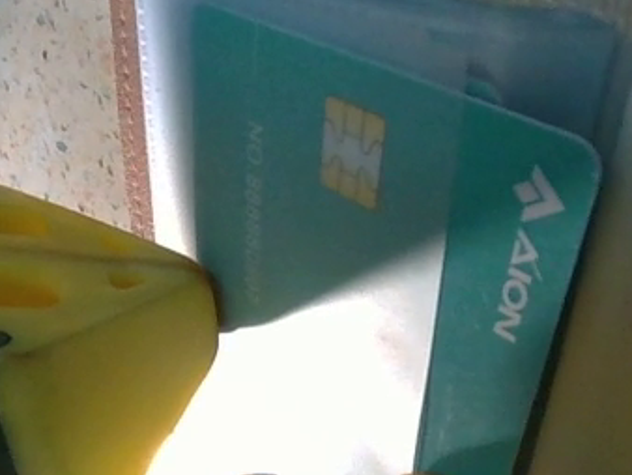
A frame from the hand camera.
How far is the spot at pixel (12, 77) beyond the spot at pixel (172, 120) as seen from the camera?
Something like 67 millimeters.

Would the spot at pixel (384, 453) be more than 200 millimeters from the camera in this shot? (yes/no)
no

I'd like to know the distance between the spot at pixel (43, 58) and the spot at pixel (369, 287).
About 104 millimeters.

